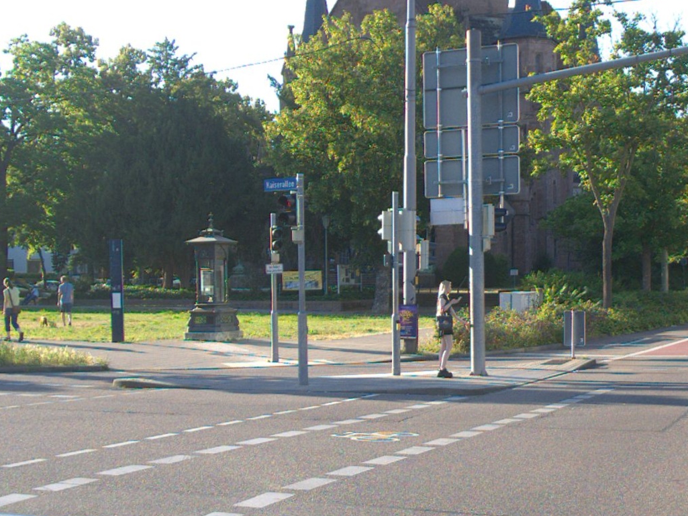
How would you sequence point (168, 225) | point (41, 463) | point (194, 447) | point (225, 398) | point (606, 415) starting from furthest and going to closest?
1. point (168, 225)
2. point (225, 398)
3. point (606, 415)
4. point (194, 447)
5. point (41, 463)

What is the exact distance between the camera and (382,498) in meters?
8.06

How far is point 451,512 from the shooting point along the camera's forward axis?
24.4 feet

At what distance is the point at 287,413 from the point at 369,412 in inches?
42.6

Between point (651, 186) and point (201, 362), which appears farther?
point (651, 186)

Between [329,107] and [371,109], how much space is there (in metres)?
2.85

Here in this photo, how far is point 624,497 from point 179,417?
7397 millimetres

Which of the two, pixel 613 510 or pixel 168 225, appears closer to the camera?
pixel 613 510

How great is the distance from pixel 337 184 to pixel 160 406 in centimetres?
3756

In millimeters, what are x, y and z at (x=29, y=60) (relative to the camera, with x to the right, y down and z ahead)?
(-20047, -12072, 72400)

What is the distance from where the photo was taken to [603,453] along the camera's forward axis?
10086mm

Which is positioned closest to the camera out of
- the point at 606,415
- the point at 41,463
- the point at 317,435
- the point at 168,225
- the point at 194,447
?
the point at 41,463

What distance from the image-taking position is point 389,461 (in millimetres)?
9858

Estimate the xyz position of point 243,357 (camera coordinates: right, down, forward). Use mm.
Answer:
(-2558, 2437, 28136)

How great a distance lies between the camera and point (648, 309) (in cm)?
4491

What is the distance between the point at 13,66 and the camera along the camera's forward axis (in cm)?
7284

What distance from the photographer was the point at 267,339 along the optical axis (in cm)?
3324

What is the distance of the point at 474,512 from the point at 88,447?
200 inches

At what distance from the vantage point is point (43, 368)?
24479 mm

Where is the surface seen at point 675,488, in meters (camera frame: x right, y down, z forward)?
(2.54, 1.69, 8.10)

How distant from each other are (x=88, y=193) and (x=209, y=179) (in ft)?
28.4

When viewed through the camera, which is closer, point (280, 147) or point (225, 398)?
point (225, 398)

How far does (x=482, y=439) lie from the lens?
11214mm
